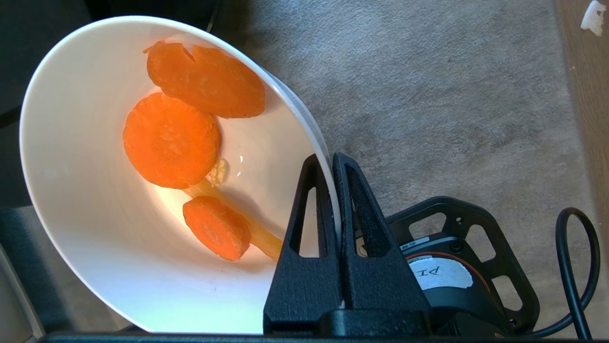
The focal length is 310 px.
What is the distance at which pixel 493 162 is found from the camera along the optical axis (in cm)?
76.5

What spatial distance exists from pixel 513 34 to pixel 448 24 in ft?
0.48

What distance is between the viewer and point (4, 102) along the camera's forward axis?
1.385 ft

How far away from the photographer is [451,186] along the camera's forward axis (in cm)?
79.5

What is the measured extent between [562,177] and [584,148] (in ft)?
0.27

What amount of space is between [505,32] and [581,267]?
638 millimetres

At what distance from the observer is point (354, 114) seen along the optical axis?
79.1cm

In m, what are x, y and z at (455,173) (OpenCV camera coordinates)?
(0.381, 0.002, 0.786)

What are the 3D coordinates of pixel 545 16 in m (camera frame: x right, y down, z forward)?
(0.529, -0.344, 0.675)

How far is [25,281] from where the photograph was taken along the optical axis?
3.664ft

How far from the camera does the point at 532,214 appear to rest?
782mm

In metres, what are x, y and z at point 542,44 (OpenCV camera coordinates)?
(0.532, -0.289, 0.689)

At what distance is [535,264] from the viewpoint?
2.671 ft

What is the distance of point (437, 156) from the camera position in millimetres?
784

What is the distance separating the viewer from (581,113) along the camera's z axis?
713mm

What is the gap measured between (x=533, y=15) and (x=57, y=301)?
1.70 metres

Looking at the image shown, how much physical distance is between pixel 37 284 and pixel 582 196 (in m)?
1.74

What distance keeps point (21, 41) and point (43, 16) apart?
0.05 metres
